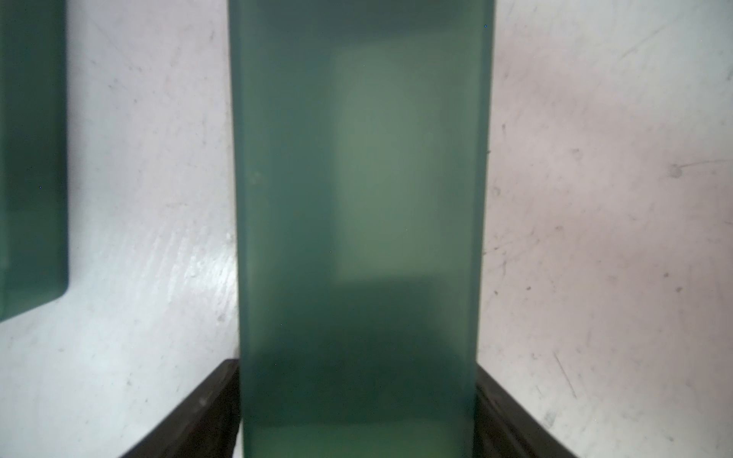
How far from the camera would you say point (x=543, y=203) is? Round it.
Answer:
Around 4 in
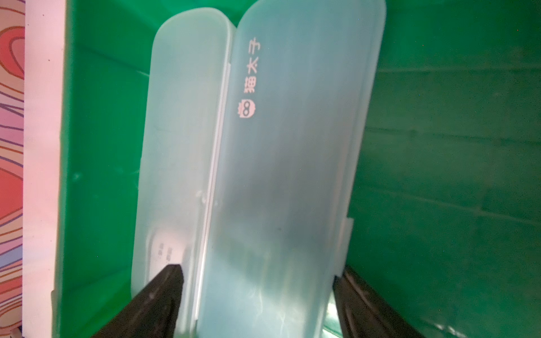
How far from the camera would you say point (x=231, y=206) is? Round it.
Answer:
Around 5 in
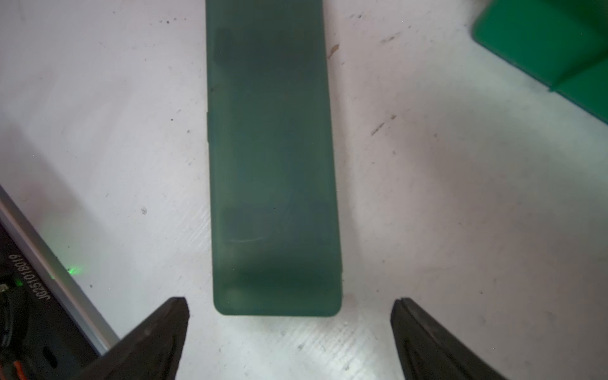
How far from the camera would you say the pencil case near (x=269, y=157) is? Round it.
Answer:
Around 5 in
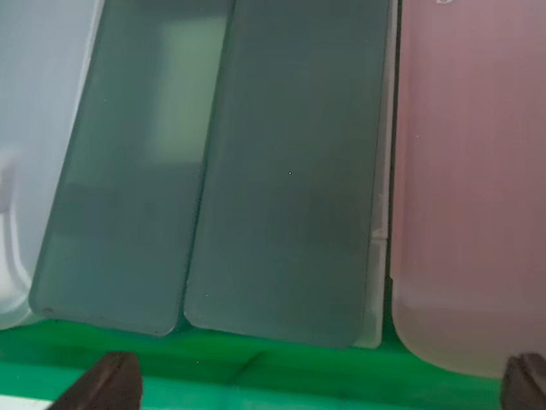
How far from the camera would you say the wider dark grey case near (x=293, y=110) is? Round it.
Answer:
Around 7 in
